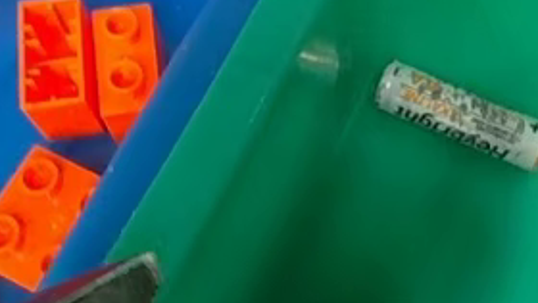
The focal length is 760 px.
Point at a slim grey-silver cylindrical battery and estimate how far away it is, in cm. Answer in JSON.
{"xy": [412, 94], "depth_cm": 20.6}
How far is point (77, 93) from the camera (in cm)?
19.9
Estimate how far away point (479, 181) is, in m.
0.213
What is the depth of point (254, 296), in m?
0.188
